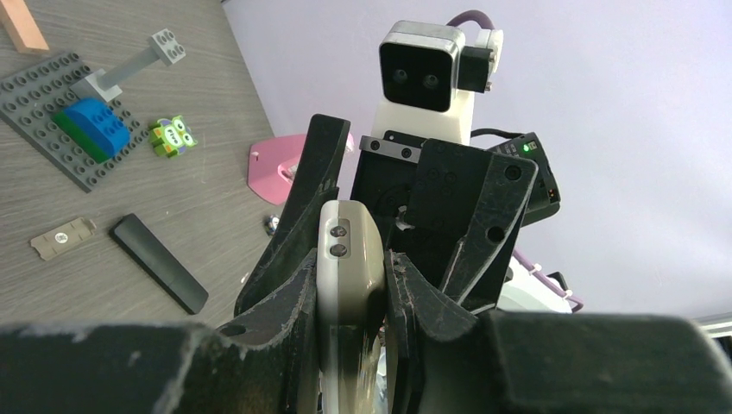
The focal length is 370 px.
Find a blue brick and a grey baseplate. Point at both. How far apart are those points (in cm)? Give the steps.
Blue brick: pixel (90, 114), depth ≈ 39.7 cm
Grey baseplate: pixel (36, 94), depth ≈ 38.9 cm
Difference in the image plane ≈ 5.4 cm
Depth difference = 39.7 − 38.9 = 0.8 cm
Distance = √(difference in the image plane² + depth difference²) = √(5.4² + 0.8²) = 5.5 cm
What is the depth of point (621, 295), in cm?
78.3
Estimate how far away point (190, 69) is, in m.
0.646
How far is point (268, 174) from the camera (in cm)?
69.1
